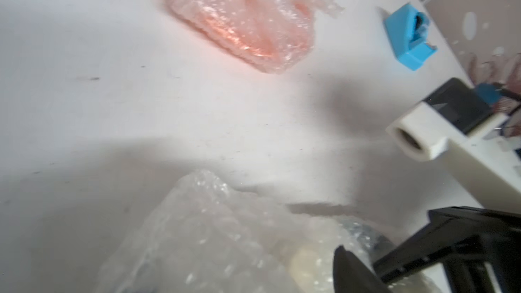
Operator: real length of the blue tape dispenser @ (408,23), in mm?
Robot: 98 millimeters
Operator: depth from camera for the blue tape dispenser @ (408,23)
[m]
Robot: 0.384 meters
